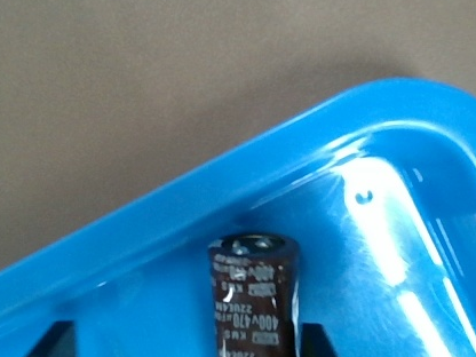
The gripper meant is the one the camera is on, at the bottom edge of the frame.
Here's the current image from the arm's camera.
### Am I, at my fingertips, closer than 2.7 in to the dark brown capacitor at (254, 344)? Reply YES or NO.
YES

